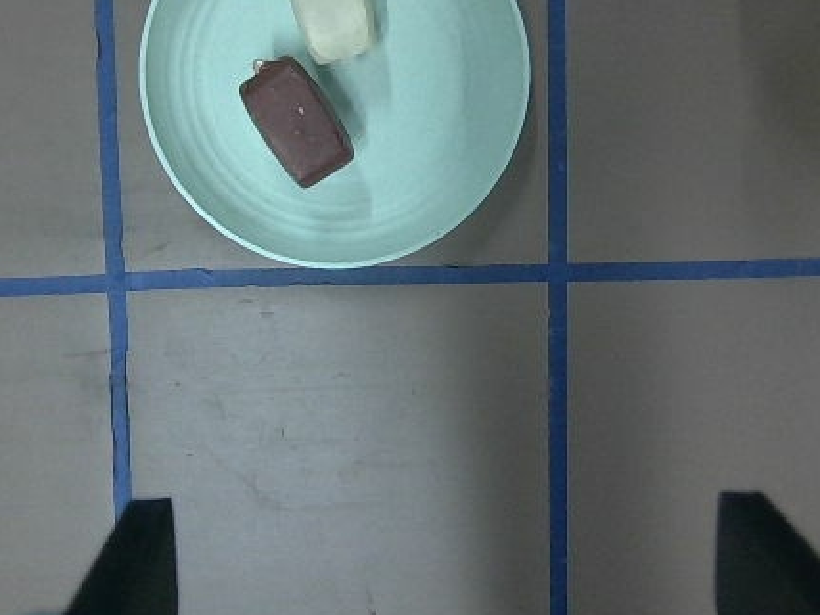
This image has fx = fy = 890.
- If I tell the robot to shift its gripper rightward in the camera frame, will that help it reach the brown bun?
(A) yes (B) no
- B
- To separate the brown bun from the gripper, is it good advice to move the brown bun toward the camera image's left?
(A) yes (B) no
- A
